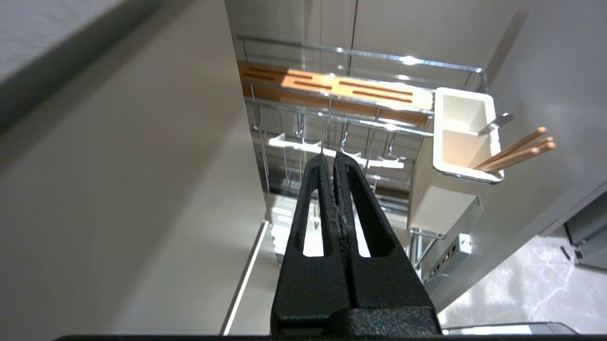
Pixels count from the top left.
The nearer to the camera, of the spot at column 452, row 20 and the spot at column 203, row 321, is the spot at column 203, row 321.
Along the optical axis, the spot at column 551, row 259 is offset behind the spot at column 234, row 60 by 57 cm.
Measured from the camera, the spot at column 460, row 44 is 56 cm away.
From the camera's viewpoint, the farther of the spot at column 456, row 238 and the spot at column 206, row 108 is the spot at column 456, row 238.
